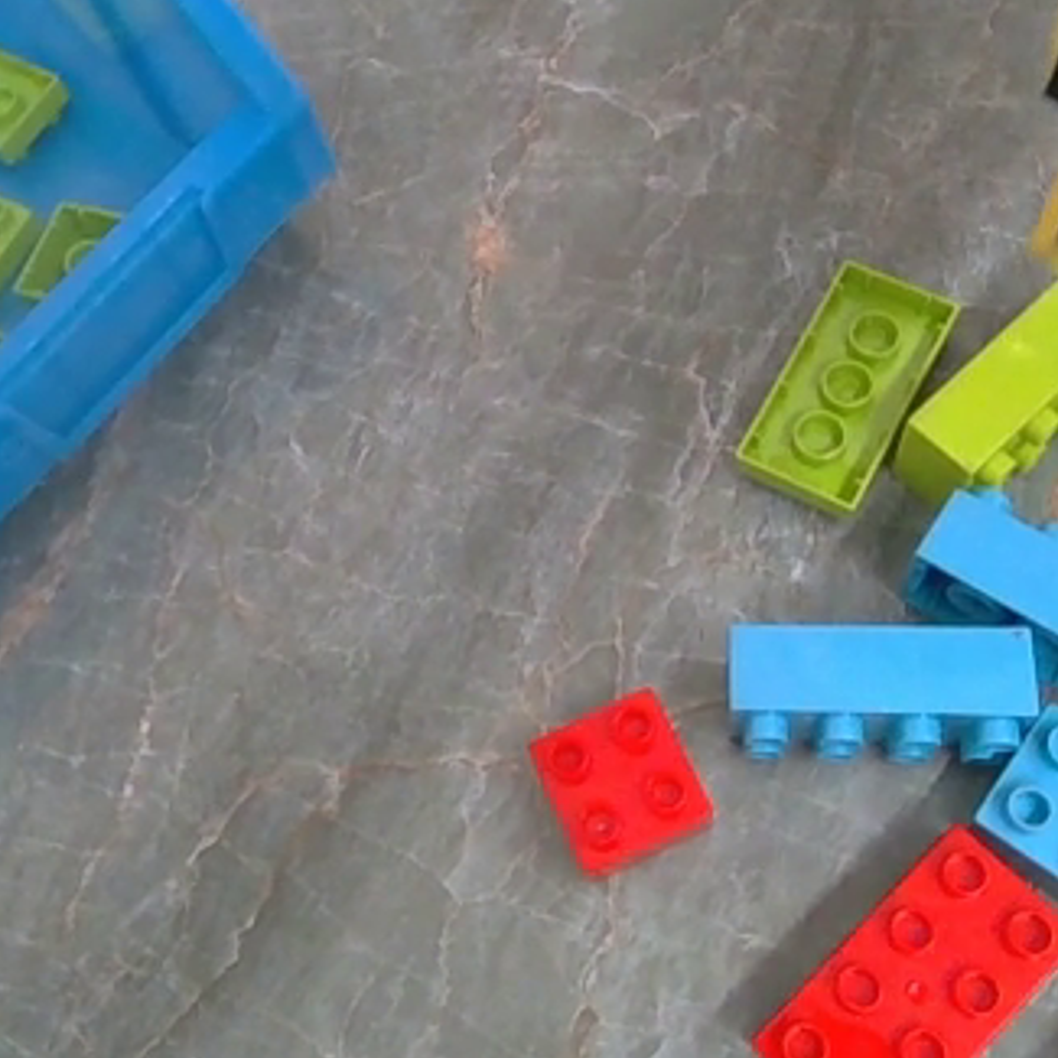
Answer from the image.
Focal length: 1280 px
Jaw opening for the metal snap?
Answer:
not in frame
